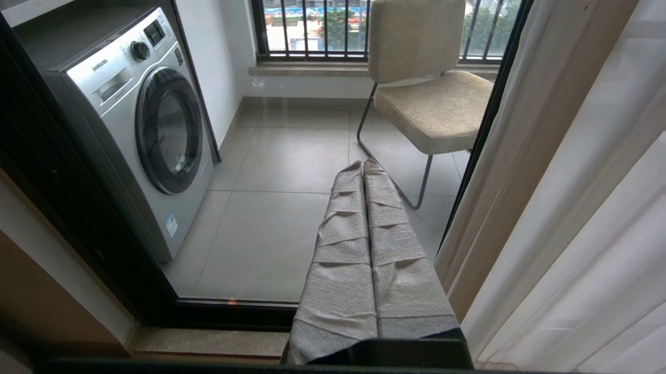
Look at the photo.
Let me check the distance from the surface at 273,139 to the surface at 284,228.
=> approximately 0.54 metres
how far away is the surface at 284,228 from the camera in this shot
=> approximately 1.26 metres
What's the depth to the surface at 265,74?
=> approximately 1.70 metres
Need the closer of the surface at 273,139 and the surface at 263,197 to the camera.
=> the surface at 263,197
